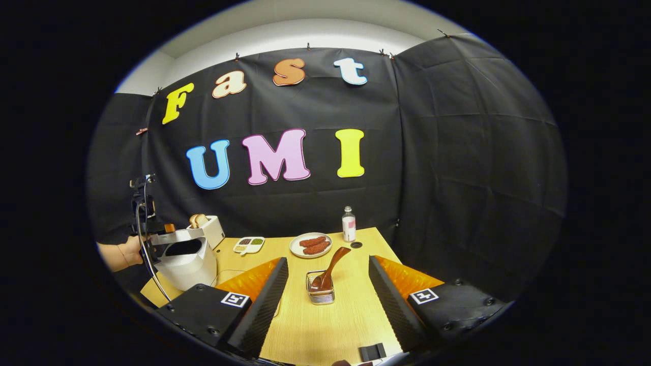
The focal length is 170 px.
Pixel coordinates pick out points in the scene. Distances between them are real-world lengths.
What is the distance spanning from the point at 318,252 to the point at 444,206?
2.234ft

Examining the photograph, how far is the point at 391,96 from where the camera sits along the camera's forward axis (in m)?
0.853

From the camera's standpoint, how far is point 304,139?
844 mm

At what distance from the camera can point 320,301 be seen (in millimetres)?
360

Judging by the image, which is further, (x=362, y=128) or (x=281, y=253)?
(x=362, y=128)

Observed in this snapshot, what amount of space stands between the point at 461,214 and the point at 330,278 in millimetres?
682

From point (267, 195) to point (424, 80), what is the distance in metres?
1.247

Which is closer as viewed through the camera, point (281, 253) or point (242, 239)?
point (281, 253)

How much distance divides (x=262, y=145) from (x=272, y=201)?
0.366m

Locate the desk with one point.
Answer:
[330,330]

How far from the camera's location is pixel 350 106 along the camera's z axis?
83.6cm

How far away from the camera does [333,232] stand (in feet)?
3.214

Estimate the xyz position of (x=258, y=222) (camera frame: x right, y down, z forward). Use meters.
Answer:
(-0.413, 0.251, 0.913)

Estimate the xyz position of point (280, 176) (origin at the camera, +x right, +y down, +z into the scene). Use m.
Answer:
(-0.249, -0.066, 0.870)

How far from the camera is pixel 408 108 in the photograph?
2.697 feet

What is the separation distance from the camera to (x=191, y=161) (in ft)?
2.466

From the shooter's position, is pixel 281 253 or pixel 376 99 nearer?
pixel 281 253

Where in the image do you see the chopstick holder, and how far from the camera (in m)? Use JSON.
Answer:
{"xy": [320, 295], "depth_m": 0.354}

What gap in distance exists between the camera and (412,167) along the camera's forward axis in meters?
0.881
